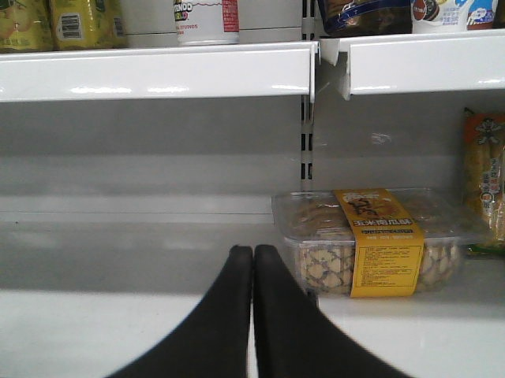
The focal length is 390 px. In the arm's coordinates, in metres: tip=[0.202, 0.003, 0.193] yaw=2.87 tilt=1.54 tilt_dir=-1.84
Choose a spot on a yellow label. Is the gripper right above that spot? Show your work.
Yellow label: at (390, 240)
Going straight down, the gripper lands: below the image
Offset right in the image ≈ 0.148 m
Offset up in the image ≈ 0.263 m
Image right, in the arm's axes = (cos(yaw), sin(yaw)) = (cos(2.87), sin(2.87)) = (-0.963, 0.268)
Image up, in the arm's axes = (-sin(yaw), cos(yaw)) = (-0.268, -0.963)
Move = offset right × image right + offset up × image up = 0.148 × (-0.963, 0.268) + 0.263 × (-0.268, -0.963) = (-0.213, -0.214) m
Target = tip + move = (0.202, 0.003) + (-0.213, -0.214) = (-0.011, -0.211) m
Distance to move = √((-0.213)² + (-0.214)²) = 0.302 m
Lined up (within 0.02 m)? 0.302 ≥ 0.02, so no
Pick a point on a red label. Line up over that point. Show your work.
Red label: at (232, 21)
Going straight down, the gripper lands: below the image
Offset right in the image ≈ -0.013 m
Offset up in the image ≈ 0.243 m
Image right, in the arm's axes = (cos(yaw), sin(yaw)) = (cos(2.87), sin(2.87)) = (-0.963, 0.268)
Image up, in the arm's axes = (-sin(yaw), cos(yaw)) = (-0.268, -0.963)
Move = offset right × image right + offset up × image up = -0.013 × (-0.963, 0.268) + 0.243 × (-0.268, -0.963) = (-0.053, -0.237) m
Target = tip + move = (0.202, 0.003) + (-0.053, -0.237) = (0.149, -0.234) m
Distance to move = √((-0.053)² + (-0.237)²) = 0.243 m
Lined up to begin with (within 0.02 m)? 0.243 ≥ 0.02, so no
